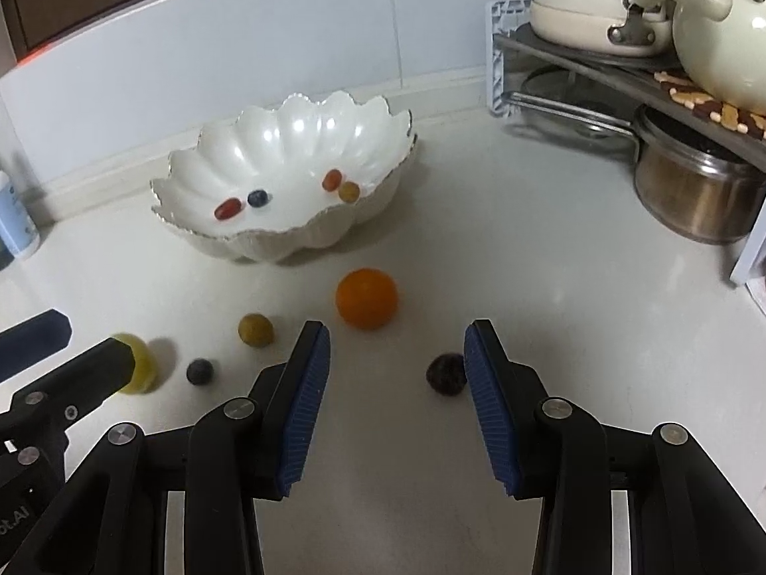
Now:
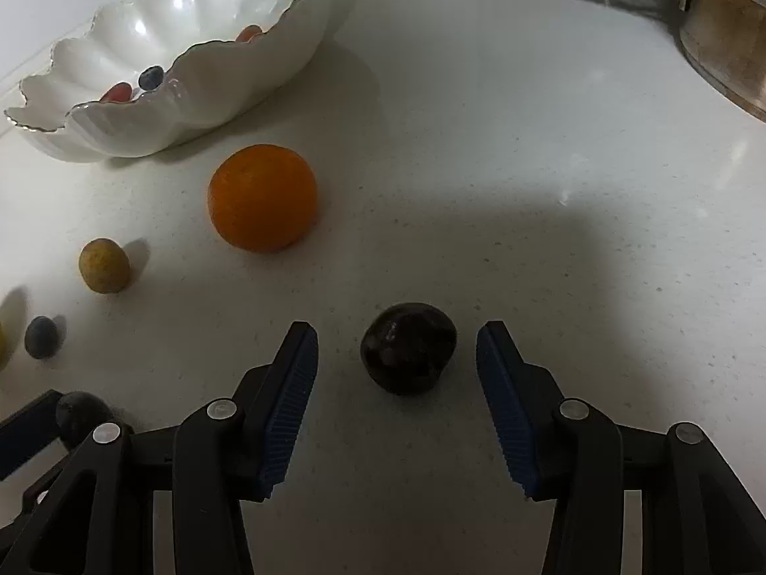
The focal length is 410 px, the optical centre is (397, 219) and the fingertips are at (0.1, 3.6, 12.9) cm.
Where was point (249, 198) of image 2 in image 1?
[363, 300]
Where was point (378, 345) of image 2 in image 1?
[425, 385]
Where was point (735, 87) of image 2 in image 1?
[667, 218]
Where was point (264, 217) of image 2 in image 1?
[373, 311]
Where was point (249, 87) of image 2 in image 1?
[350, 225]
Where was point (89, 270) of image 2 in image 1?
[250, 332]
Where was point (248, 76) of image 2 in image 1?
[352, 218]
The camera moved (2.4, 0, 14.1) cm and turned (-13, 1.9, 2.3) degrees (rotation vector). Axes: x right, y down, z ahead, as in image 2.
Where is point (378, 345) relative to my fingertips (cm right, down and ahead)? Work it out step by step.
Match in image 1: (425, 385)
Lens distortion: too large to triangulate
Depth ≈ 11.6 cm
Right of the camera = (x - centre x) · depth / focal length = (378 - 397) · 11.6 / 410 = -0.5 cm
Down from the camera = (y - centre y) · depth / focal length = (345 - 219) · 11.6 / 410 = 3.6 cm
Offset = (right, down, depth) - fingertips = (-0.5, 3.6, 11.6) - (0.1, 3.6, 12.9) = (-0.6, 0.0, -1.3) cm
Between the fingers? yes
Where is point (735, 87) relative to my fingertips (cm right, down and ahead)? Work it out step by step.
Match in image 1: (667, 218)
Lens distortion: too large to triangulate
Depth ≈ 19.4 cm
Right of the camera ≈ 22.7 cm
Down from the camera ≈ -8.9 cm
Offset = (right, down, depth) - fingertips = (22.7, -8.9, 19.4) - (0.1, 3.6, 12.9) = (22.6, -12.5, 6.5) cm
Between the fingers? no
